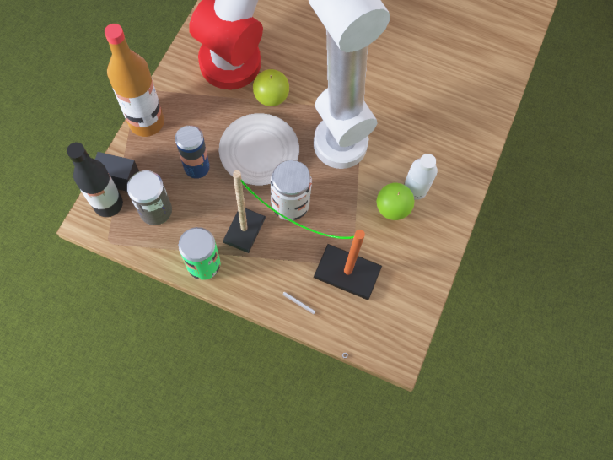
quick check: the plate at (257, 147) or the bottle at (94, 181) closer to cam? bottle
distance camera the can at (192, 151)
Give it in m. 1.27
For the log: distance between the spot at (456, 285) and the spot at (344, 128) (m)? 0.95
